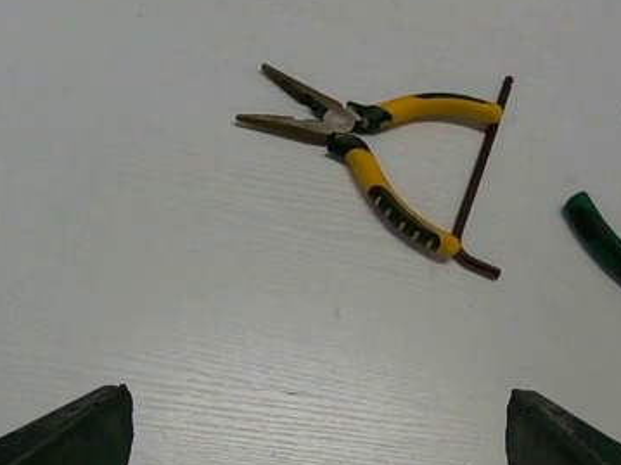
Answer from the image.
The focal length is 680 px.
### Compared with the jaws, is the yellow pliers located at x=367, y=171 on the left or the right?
Right.

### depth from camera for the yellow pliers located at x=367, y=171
0.396 meters.

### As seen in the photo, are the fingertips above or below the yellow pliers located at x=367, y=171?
Below.

